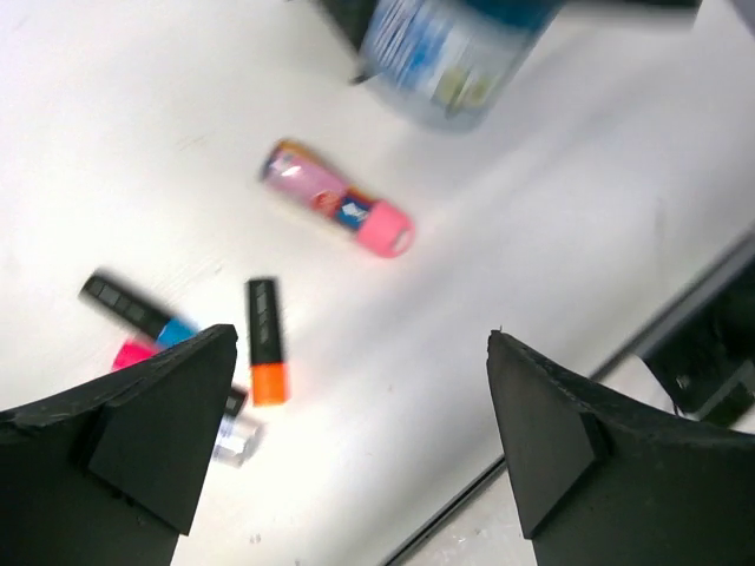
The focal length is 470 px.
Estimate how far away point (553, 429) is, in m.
0.09
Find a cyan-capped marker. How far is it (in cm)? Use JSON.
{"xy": [138, 310], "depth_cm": 36.6}
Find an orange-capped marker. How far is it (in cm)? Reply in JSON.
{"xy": [266, 342], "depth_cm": 37.7}
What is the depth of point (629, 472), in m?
0.06
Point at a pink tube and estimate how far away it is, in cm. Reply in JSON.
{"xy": [339, 199], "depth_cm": 37.3}
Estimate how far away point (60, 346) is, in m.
0.37
